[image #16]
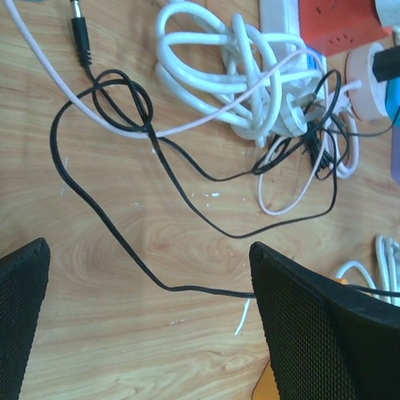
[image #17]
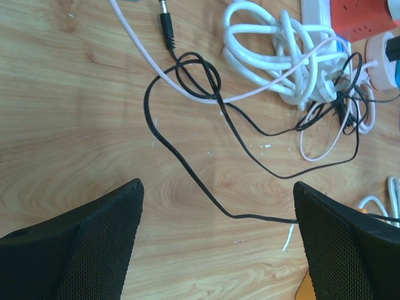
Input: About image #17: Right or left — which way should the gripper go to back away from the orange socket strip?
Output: left
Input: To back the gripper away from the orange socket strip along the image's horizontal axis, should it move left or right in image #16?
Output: left
